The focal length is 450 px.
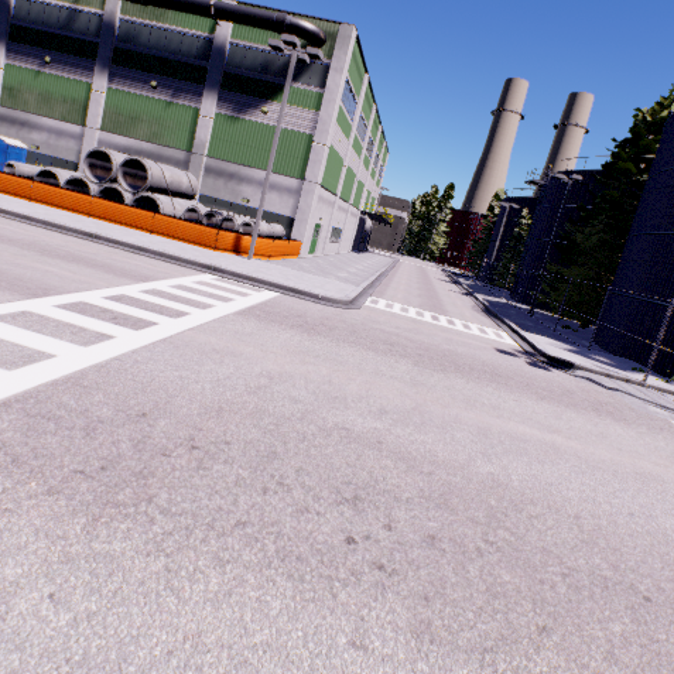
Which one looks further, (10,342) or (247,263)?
(247,263)

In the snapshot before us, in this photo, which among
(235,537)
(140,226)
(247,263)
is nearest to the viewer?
(235,537)

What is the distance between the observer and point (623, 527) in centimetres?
613

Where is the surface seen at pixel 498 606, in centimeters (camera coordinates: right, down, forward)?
(144, 237, 424)

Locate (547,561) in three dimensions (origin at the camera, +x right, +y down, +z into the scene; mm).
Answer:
(2262, 2378, 5040)

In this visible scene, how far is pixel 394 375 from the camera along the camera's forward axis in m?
10.2

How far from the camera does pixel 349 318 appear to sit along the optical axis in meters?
15.2

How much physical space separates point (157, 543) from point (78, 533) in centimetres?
62

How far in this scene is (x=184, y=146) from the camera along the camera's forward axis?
30091mm

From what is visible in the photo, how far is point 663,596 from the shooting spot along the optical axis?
194 inches

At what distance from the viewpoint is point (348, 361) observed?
10.4 meters

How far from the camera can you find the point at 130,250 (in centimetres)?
1716

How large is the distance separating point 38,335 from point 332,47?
27.4 meters

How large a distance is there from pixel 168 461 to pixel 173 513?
2.82ft

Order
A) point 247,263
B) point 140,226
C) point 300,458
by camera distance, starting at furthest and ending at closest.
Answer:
point 140,226
point 247,263
point 300,458

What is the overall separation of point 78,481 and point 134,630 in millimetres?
1761

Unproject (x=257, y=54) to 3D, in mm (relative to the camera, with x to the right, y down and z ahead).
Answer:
(-5204, -18611, 28157)

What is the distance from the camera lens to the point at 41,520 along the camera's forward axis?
3.96m

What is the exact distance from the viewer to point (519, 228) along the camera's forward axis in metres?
53.8

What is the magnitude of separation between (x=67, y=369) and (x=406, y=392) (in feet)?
19.4

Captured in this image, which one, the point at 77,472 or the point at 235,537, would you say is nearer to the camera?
the point at 235,537

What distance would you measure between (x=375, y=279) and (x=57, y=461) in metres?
24.6

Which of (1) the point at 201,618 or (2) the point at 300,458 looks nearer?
(1) the point at 201,618
